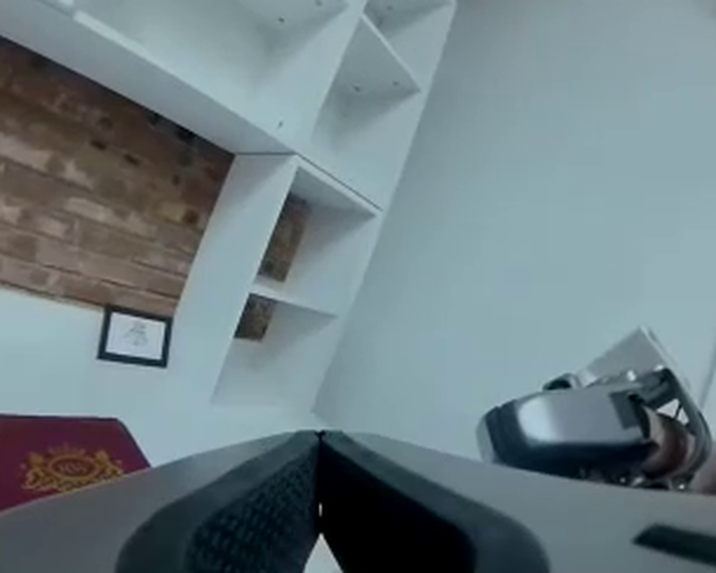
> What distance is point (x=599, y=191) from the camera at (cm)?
84.6 centimetres.
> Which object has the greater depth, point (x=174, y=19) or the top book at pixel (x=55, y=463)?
Point (x=174, y=19).
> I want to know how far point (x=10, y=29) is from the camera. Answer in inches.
12.3 inches.
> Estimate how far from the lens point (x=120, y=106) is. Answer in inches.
22.8 inches.
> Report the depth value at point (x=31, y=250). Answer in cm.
53.1 centimetres.
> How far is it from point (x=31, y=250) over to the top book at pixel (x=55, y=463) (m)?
0.538 metres.
